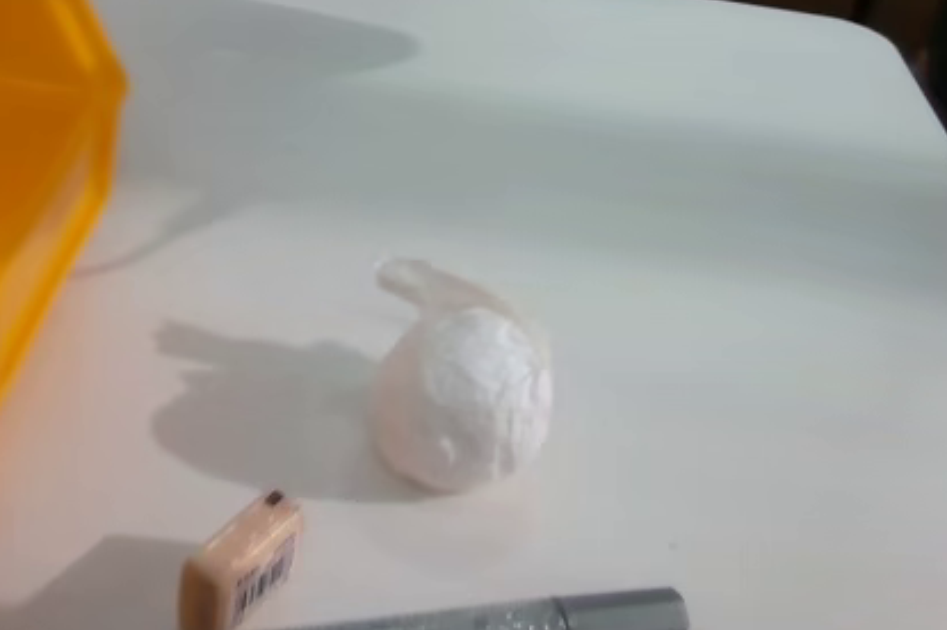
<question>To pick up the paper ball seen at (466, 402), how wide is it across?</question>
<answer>4.9 cm, roughly.</answer>
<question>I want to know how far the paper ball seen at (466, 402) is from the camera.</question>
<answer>It's about 36.3 cm away.</answer>
